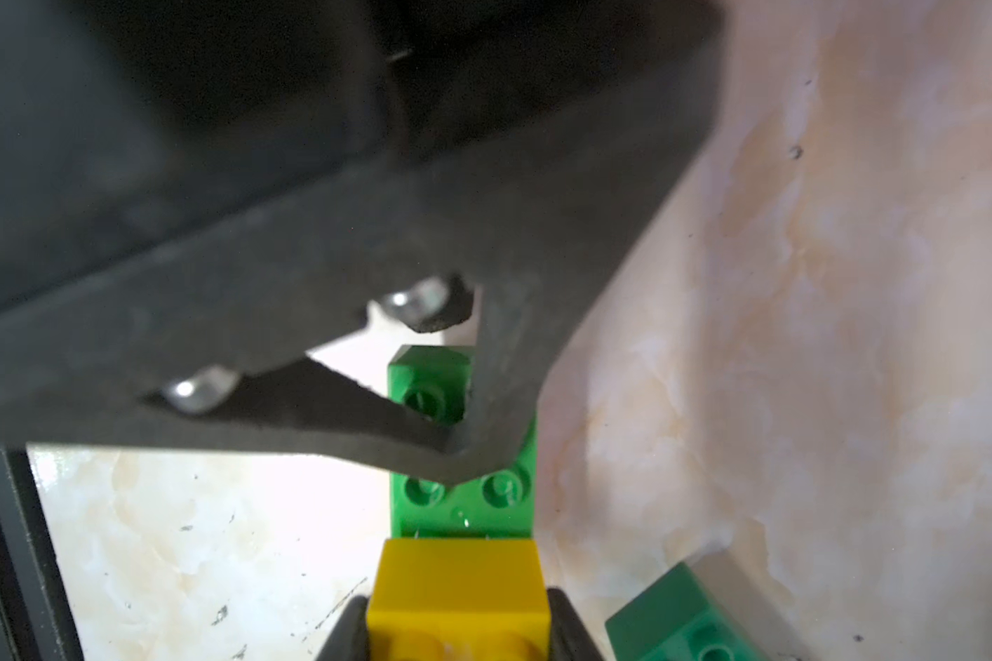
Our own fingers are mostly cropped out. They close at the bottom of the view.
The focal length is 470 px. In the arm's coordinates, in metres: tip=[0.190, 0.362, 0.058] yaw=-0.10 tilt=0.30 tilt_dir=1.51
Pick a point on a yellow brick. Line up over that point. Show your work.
Yellow brick: at (457, 576)
Going straight down, the gripper lands at: (466, 627)
Gap right in the image ≈ -0.001 m
Gap up in the image ≈ 0.014 m
Image right, in the arm's axes = (cos(yaw), sin(yaw)) = (cos(-0.10), sin(-0.10)) = (0.995, -0.100)
Image up, in the arm's axes = (-sin(yaw), cos(yaw)) = (0.100, 0.995)
Move = gap right × image right + gap up × image up = -0.001 × (0.995, -0.100) + 0.014 × (0.100, 0.995) = (0.000, 0.014) m
Goal = tip + move = (0.190, 0.362) + (0.000, 0.014) = (0.190, 0.376) m
Length of the move = √(0.000² + 0.014²) = 0.014 m
Lined up before moving (within 0.02 m)? 0.014 < 0.02, so yes
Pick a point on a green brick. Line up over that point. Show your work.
Green brick: at (457, 509)
Going straight down, the gripper lands at: (466, 627)
Gap right in the image ≈ -0.002 m
Gap up in the image ≈ 0.020 m
Image right, in the arm's axes = (cos(yaw), sin(yaw)) = (cos(-0.10), sin(-0.10)) = (0.995, -0.100)
Image up, in the arm's axes = (-sin(yaw), cos(yaw)) = (0.100, 0.995)
Move = gap right × image right + gap up × image up = -0.002 × (0.995, -0.100) + 0.020 × (0.100, 0.995) = (0.000, 0.020) m
Goal = tip + move = (0.190, 0.362) + (0.000, 0.020) = (0.190, 0.382) m
Length of the move = √(0.000² + 0.020²) = 0.02000 m
Lined up before moving (within 0.02 m)? 0.02000 ≥ 0.02, so no
